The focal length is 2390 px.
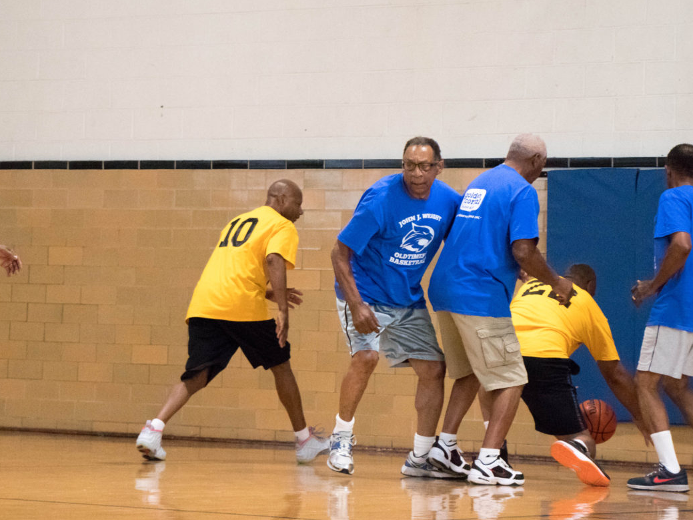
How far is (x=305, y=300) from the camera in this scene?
1776cm

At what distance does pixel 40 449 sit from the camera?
613 inches

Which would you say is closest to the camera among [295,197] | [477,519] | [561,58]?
[477,519]

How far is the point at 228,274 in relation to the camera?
46.0ft

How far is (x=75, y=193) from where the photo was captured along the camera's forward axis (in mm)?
19145

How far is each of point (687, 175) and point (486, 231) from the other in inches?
51.7

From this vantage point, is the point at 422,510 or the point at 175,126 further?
the point at 175,126

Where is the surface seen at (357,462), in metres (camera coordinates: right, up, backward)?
(0.07, -1.29, -15.25)

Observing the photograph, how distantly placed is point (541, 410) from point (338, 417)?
111 cm

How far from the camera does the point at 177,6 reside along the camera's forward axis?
1899 centimetres

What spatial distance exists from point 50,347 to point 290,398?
5.41 m

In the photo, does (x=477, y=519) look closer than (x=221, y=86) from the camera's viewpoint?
Yes

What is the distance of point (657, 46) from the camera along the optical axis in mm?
16444

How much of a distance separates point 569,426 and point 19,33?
27.6 feet

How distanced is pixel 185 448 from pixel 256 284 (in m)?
2.95

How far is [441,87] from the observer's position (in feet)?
57.5

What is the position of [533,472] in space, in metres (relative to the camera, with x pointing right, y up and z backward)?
(1.14, -1.30, -14.64)

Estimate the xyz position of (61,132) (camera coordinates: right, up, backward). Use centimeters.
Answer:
(-231, 103, -1946)

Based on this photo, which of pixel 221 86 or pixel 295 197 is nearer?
pixel 295 197

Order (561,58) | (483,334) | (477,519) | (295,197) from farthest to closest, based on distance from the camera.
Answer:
(561,58) > (295,197) > (483,334) > (477,519)

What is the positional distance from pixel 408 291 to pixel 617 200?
399cm

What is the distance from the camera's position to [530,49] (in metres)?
17.1

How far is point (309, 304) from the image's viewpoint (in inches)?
697
